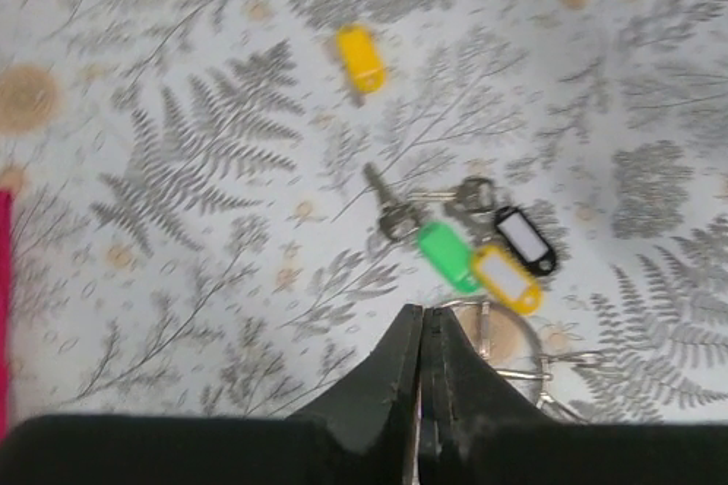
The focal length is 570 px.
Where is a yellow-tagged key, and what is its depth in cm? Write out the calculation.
Position in the image: (506, 279)
Edges: (476, 252), (537, 308)
Size in pixels = sqrt((537 - 476)^2 + (308 - 252)^2) = 83 px
True size: about 4.8 cm
Depth = focal length * true size / size in pixels = 570 * 4.8 / 83 = 33.0 cm
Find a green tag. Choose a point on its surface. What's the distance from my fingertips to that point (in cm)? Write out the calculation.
Where the fingertips would meet: at (419, 318), depth: about 14.9 cm
Green tag: at (440, 246), depth: about 33.4 cm
Forward = object depth - fingertip depth = 33.4 - 14.9 = 18.5 cm
Right of the fingertips: about 0.8 cm
Down from the fingertips: about -1.9 cm
Total distance = sqrt(forward^2 + right^2 + down^2) = sqrt(18.5^2 + 0.8^2 + (-1.9)^2) = 18.6 cm
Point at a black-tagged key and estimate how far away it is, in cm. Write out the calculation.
Position in the image: (525, 240)
Edges: (497, 209), (552, 272)
Size in pixels = sqrt((552 - 497)^2 + (272 - 209)^2) = 84 px
True size: about 5.0 cm
Depth = focal length * true size / size in pixels = 570 * 5.0 / 84 = 33.9 cm
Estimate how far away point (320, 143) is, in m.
0.349
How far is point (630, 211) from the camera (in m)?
0.352
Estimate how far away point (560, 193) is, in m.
0.351
